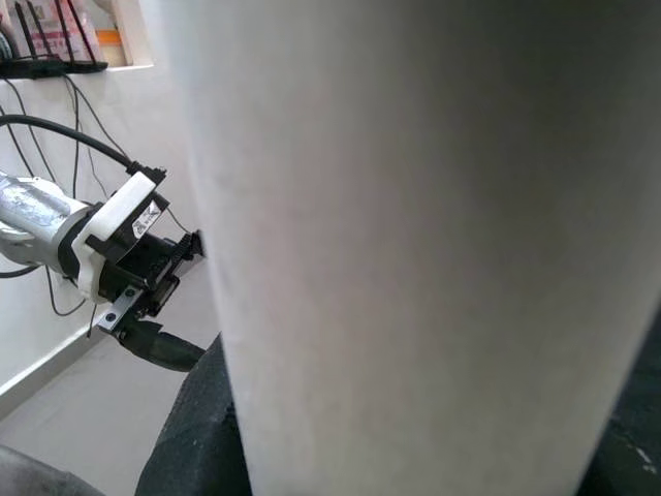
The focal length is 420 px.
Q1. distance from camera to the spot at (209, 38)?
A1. Approximately 0.045 meters.

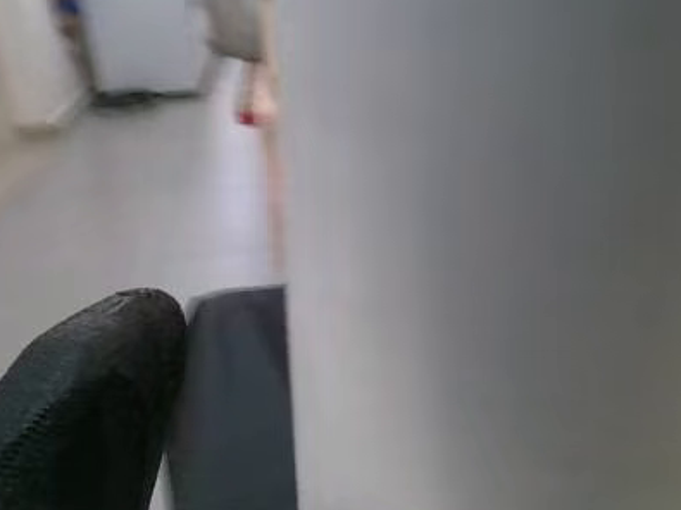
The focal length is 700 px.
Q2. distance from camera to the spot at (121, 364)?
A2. Approximately 0.074 meters.

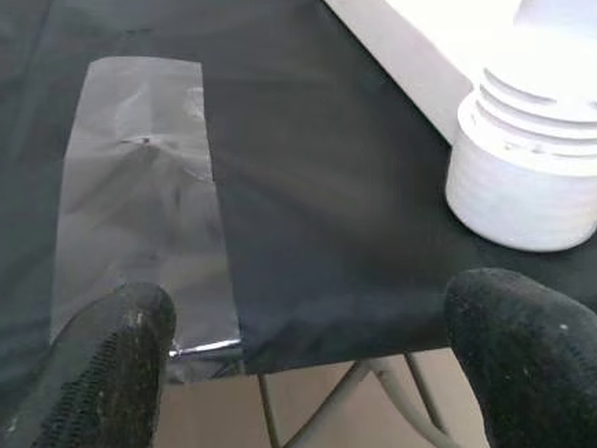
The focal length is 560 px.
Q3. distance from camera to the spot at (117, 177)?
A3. Approximately 0.238 meters.

